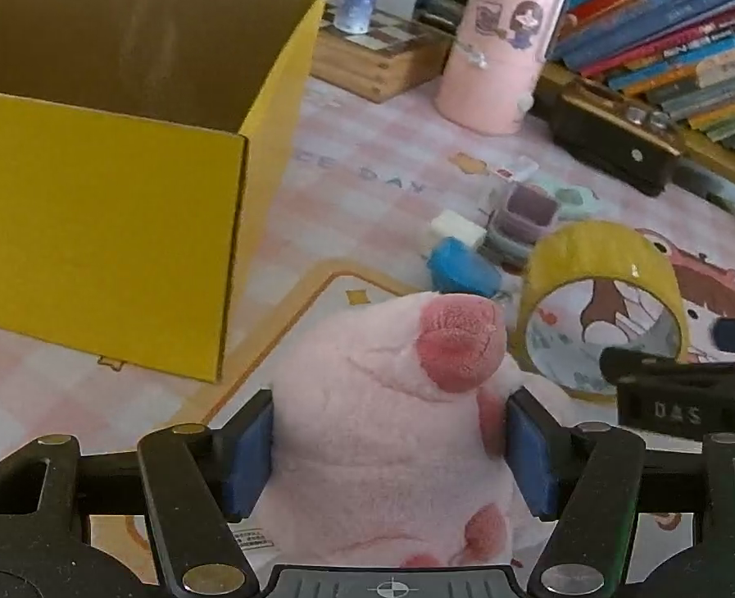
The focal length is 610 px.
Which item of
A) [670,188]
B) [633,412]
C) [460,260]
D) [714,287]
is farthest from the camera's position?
[670,188]

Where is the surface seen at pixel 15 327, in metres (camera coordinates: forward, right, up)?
(0.244, -0.159, -0.016)

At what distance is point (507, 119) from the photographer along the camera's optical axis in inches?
20.88

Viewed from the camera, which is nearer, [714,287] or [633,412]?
[633,412]

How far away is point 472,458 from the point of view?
0.416 ft

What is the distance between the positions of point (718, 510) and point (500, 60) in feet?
1.596

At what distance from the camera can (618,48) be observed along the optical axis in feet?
2.027

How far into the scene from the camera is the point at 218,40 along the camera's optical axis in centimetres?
35.9

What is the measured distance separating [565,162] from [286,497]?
48.6cm

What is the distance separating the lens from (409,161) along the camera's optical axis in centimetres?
45.9

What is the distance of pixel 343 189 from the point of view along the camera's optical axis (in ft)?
1.328

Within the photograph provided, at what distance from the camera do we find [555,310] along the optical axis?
0.359m

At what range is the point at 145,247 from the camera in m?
0.212

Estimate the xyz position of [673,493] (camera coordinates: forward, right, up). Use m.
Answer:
(0.087, 0.049, -0.033)

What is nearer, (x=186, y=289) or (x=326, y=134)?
(x=186, y=289)

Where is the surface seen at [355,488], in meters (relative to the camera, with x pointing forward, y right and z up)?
(0.123, -0.003, -0.039)

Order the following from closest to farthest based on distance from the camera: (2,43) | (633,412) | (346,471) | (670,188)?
(346,471)
(633,412)
(2,43)
(670,188)

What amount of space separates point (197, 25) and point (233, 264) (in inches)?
8.48

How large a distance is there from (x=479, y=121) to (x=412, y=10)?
0.639ft

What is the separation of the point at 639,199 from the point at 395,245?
0.925 feet

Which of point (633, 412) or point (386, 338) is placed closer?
point (386, 338)

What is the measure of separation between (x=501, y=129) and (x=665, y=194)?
18.2 centimetres

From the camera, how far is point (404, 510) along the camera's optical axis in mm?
123
